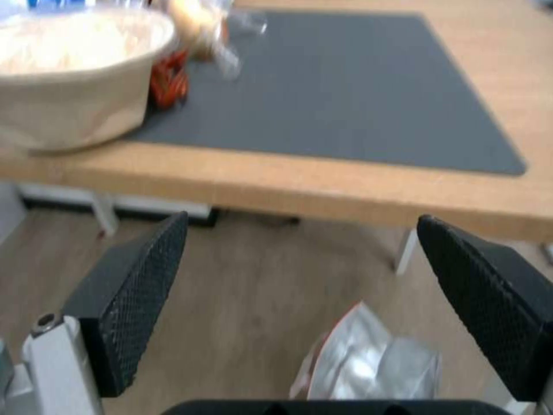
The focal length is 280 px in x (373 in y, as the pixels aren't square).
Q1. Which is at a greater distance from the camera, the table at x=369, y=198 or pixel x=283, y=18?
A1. pixel x=283, y=18

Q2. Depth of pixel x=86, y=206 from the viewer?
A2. 1.263 metres

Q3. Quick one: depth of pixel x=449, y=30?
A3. 0.461 metres

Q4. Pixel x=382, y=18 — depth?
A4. 0.521 metres

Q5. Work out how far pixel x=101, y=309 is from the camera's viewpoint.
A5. 0.068 metres

